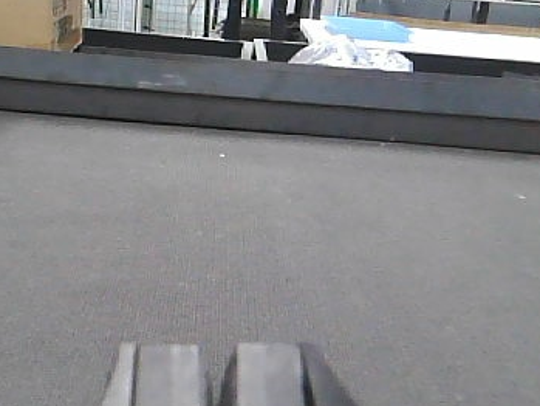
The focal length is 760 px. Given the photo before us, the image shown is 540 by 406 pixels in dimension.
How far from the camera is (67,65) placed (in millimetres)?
876

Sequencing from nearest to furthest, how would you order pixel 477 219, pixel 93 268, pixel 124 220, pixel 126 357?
1. pixel 126 357
2. pixel 93 268
3. pixel 124 220
4. pixel 477 219

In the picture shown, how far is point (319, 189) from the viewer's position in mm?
738

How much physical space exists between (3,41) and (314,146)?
1.292 feet

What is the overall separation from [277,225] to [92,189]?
0.17m

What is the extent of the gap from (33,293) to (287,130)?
479 millimetres

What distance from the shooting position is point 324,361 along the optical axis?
0.11m

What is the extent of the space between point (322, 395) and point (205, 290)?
42.2 cm

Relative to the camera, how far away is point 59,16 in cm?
94.4

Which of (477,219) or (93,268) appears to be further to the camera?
(477,219)

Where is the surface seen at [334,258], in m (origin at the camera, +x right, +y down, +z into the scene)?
(0.049, 0.042, 0.592)

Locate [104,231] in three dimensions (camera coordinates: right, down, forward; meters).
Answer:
(-0.130, 0.023, 0.595)

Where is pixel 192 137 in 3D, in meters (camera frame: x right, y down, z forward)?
(-0.088, -0.075, 0.866)

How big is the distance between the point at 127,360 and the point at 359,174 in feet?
2.29

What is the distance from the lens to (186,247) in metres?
0.58

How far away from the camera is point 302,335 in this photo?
478 mm

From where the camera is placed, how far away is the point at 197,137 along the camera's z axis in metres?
0.87

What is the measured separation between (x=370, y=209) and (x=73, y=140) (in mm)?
331

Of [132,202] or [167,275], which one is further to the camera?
[132,202]

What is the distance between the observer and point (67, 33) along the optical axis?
3.253ft

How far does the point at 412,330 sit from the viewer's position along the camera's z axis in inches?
19.61

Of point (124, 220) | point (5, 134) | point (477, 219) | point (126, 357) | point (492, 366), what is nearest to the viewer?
point (126, 357)

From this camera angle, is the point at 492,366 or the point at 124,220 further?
the point at 124,220
